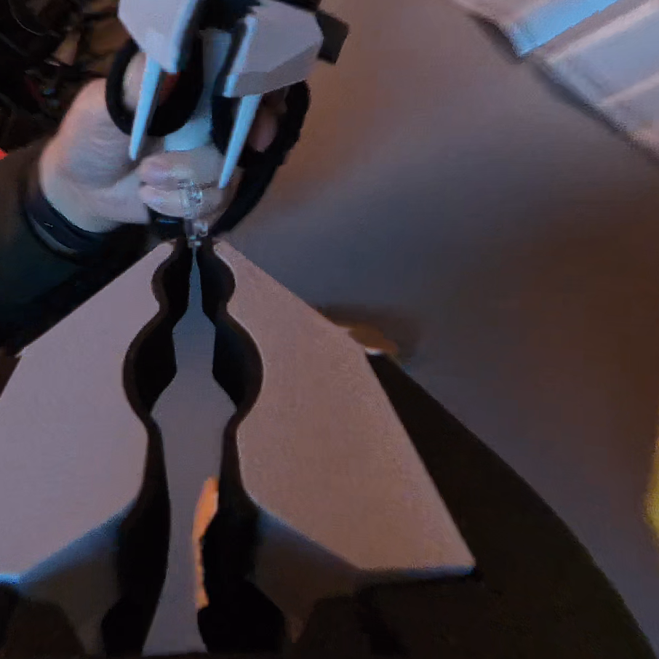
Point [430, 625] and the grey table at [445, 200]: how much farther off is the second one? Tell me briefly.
Roughly 22 cm.
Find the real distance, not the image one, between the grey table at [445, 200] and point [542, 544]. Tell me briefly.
22 cm
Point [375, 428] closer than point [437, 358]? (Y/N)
Y
